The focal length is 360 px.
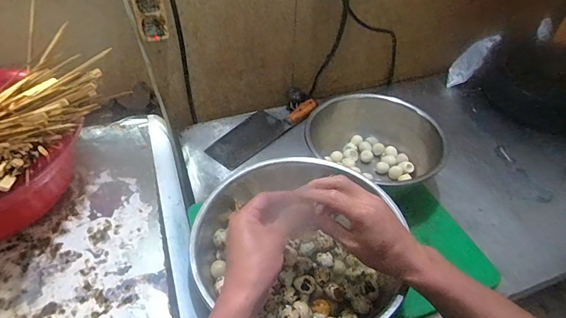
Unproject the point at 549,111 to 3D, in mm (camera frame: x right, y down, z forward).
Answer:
(665, -118, 904)

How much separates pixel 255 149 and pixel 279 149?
54mm

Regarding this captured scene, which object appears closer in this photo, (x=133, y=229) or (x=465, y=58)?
(x=133, y=229)

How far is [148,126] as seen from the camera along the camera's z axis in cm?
75.7

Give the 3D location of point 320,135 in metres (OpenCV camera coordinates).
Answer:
(0.082, -0.052, 0.789)

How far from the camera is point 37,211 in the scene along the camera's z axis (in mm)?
580

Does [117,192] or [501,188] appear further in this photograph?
[501,188]

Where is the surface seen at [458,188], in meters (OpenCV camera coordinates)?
(0.361, 0.062, 0.745)

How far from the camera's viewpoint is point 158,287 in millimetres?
498

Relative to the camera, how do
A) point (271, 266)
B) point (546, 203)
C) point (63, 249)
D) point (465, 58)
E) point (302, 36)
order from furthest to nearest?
point (465, 58) > point (302, 36) > point (546, 203) > point (63, 249) > point (271, 266)

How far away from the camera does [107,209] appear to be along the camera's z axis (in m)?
0.599

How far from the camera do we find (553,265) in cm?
64.1

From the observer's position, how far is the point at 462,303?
408 millimetres

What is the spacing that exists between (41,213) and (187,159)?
306 mm

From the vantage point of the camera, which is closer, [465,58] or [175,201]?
[175,201]

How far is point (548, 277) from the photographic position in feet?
2.026

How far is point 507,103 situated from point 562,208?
363 mm

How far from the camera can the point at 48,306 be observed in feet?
1.568

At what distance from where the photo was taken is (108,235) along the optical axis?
56.0 cm

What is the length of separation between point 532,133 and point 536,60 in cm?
20.2

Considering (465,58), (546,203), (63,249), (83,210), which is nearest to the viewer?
(63,249)

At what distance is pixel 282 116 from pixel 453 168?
412 mm

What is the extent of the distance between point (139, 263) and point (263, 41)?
21.84 inches
